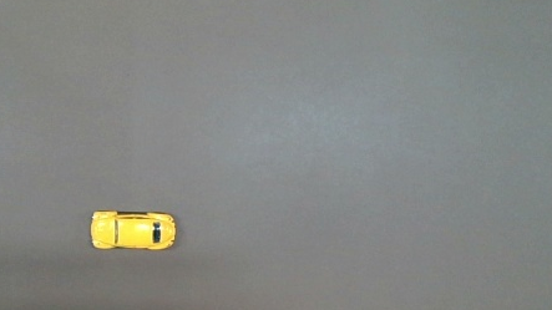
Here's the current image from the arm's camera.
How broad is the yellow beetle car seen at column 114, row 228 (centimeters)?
4.2 centimeters.
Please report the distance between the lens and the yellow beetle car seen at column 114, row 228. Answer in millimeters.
576 millimeters.
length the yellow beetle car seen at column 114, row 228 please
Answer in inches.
3.9 inches.
